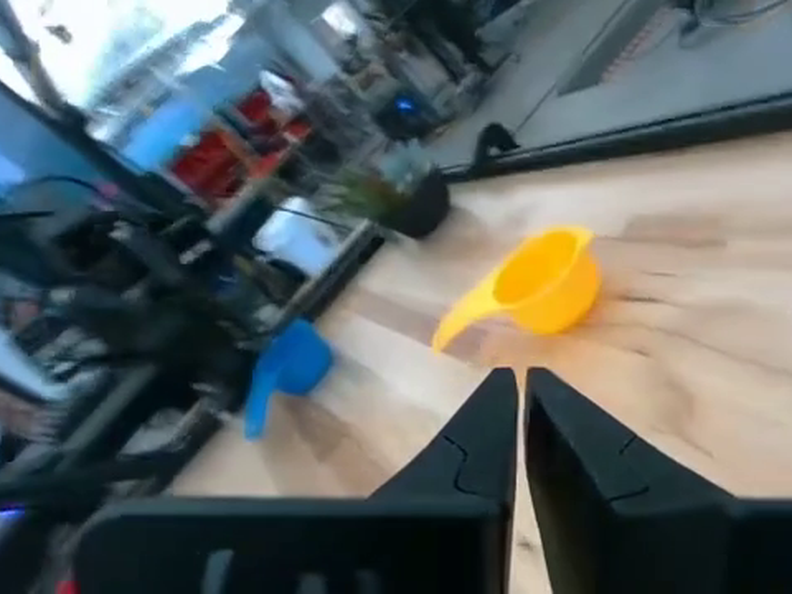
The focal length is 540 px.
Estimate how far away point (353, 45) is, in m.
4.412
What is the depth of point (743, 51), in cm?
225.8
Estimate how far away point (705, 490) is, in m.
0.061
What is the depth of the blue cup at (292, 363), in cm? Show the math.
Actual size ≈ 10.9 cm
Opposite edges: (244, 412), (320, 336)
Apparent size = √((320 - 244)² + (412 - 336)²) = 107 px
Depth = focal length · actual size / apparent size = 540 · 10.9 / 107 = 55.0 cm
